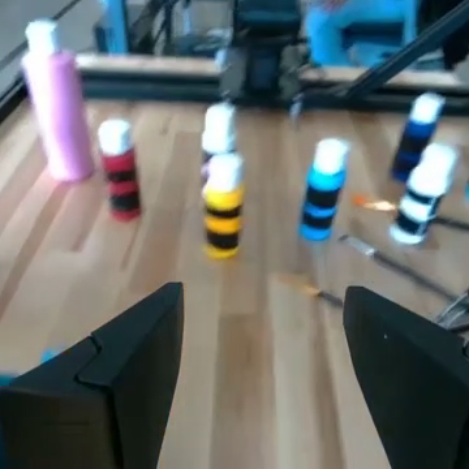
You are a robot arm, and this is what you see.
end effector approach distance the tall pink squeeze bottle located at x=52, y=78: 13.4 inches
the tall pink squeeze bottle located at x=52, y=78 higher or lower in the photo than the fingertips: Higher
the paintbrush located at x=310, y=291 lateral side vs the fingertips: Right
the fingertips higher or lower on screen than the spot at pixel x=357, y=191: Lower
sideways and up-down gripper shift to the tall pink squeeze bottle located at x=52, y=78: Left 7.3 inches and up 2.4 inches
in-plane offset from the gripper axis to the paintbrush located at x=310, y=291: Right 2.4 inches and down 4.6 inches
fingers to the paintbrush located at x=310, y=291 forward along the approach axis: 9.5 inches
